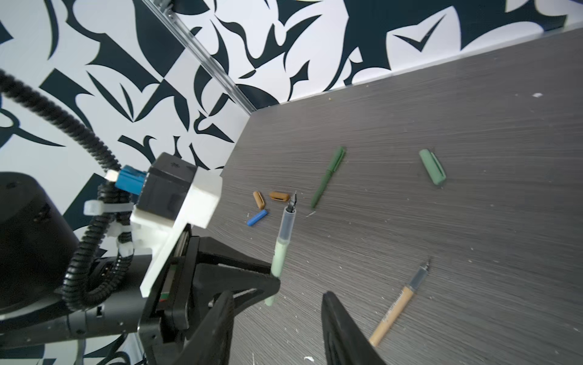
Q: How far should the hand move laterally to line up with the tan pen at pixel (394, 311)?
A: 0.146 metres right
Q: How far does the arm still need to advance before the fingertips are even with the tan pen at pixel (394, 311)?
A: 0.097 metres
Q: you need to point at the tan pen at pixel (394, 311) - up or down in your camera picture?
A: down
